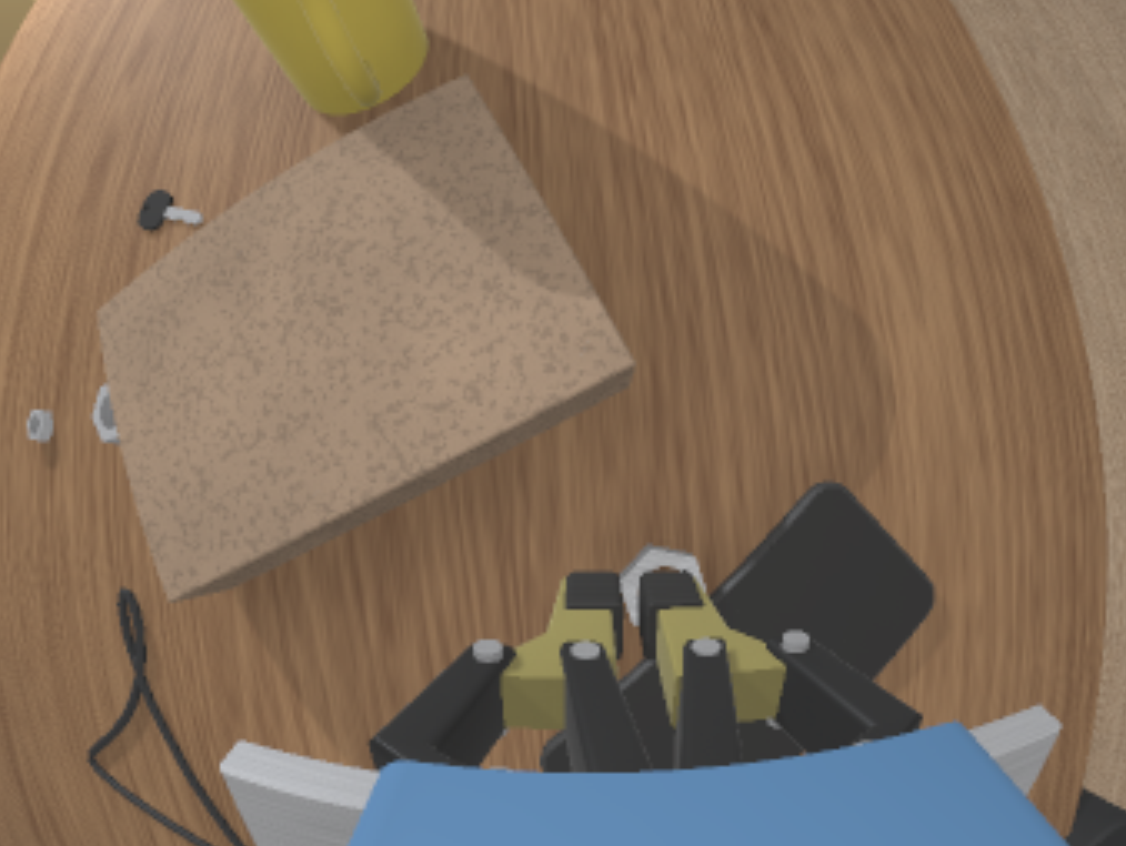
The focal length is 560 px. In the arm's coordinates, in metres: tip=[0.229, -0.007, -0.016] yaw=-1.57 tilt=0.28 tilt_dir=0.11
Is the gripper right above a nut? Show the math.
Nut: pixel (647, 561)
Where the gripper would land: (618, 556)
Gap right in the image ≈ 0.009 m
Gap up in the image ≈ 0.000 m
Image right, in the arm's axes = (cos(yaw), sin(yaw)) = (cos(-1.57), sin(-1.57)) = (0.001, -1.000)
Image up, in the arm's axes = (-sin(yaw), cos(yaw)) = (1.000, 0.001)
Move = gap right × image right + gap up × image up = 0.009 × (0.001, -1.000) + 0.000 × (1.000, 0.001) = (0.000, -0.009) m
Target = tip + move = (0.229, -0.007) + (0.000, -0.009) = (0.229, -0.016) m
Distance to move = √(0.000² + (-0.009)²) = 0.009 m
Lined up (within 0.02 m)? 0.009 < 0.02, so yes
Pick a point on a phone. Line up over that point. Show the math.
Phone: pixel (811, 591)
Where the gripper would land: (618, 556)
Gap right in the image ≈ 0.066 m
Gap up in the image ≈ -0.014 m
Image right, in the arm's axes = (cos(yaw), sin(yaw)) = (cos(-1.57), sin(-1.57)) = (0.001, -1.000)
Image up, in the arm's axes = (-sin(yaw), cos(yaw)) = (1.000, 0.001)
Move = gap right × image right + gap up × image up = 0.066 × (0.001, -1.000) + (-0.014) × (1.000, 0.001) = (-0.014, -0.066) m
Target = tip + move = (0.229, -0.007) + (-0.014, -0.066) = (0.215, -0.073) m
Distance to move = √((-0.014)² + (-0.066)²) = 0.067 m
Lined up to begin with (within 0.02 m)? 0.067 ≥ 0.02, so no
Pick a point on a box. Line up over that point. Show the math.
Box: pixel (348, 344)
Where the gripper would land: (618, 556)
Gap right in the image ≈ -0.082 m
Gap up in the image ≈ 0.064 m
Image right, in the arm's axes = (cos(yaw), sin(yaw)) = (cos(-1.57), sin(-1.57)) = (0.001, -1.000)
Image up, in the arm's axes = (-sin(yaw), cos(yaw)) = (1.000, 0.001)
Move = gap right × image right + gap up × image up = -0.082 × (0.001, -1.000) + 0.064 × (1.000, 0.001) = (0.064, 0.082) m
Target = tip + move = (0.229, -0.007) + (0.064, 0.082) = (0.293, 0.075) m
Distance to move = √(0.064² + 0.082²) = 0.104 m
Lined up to begin with (within 0.02 m)? 0.104 ≥ 0.02, so no
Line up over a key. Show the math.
Key: pixel (164, 211)
Where the gripper would land: (618, 556)
Gap right in the image ≈ -0.220 m
Gap up in the image ≈ 0.146 m
Image right, in the arm's axes = (cos(yaw), sin(yaw)) = (cos(-1.57), sin(-1.57)) = (0.001, -1.000)
Image up, in the arm's axes = (-sin(yaw), cos(yaw)) = (1.000, 0.001)
Move = gap right × image right + gap up × image up = -0.220 × (0.001, -1.000) + 0.146 × (1.000, 0.001) = (0.146, 0.220) m
Target = tip + move = (0.229, -0.007) + (0.146, 0.220) = (0.375, 0.213) m
Distance to move = √(0.146² + 0.220²) = 0.264 m
Lined up to begin with (within 0.02 m)? 0.264 ≥ 0.02, so no
